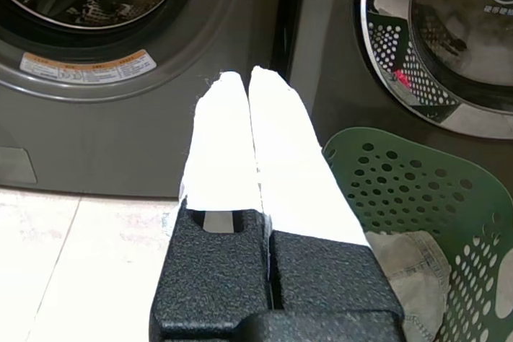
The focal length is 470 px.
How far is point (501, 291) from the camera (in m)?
0.588
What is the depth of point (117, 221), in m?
1.006
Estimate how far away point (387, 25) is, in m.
0.684
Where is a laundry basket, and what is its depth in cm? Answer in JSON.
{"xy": [430, 211], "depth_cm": 80.1}
